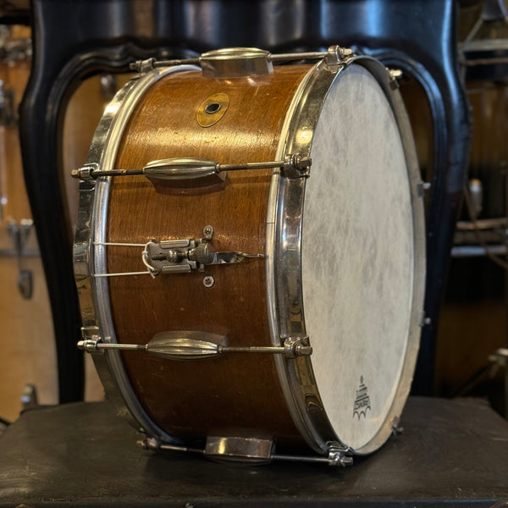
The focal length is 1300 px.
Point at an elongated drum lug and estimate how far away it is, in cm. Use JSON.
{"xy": [183, 173], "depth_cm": 117.0}
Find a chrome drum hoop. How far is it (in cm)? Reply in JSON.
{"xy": [289, 256], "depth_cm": 113.6}
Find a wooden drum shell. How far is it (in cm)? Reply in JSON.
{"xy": [184, 218], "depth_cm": 118.3}
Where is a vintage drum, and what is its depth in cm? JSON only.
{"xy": [253, 253], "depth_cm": 115.6}
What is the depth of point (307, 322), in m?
1.168
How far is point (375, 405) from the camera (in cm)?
132.2
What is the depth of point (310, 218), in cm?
117.6
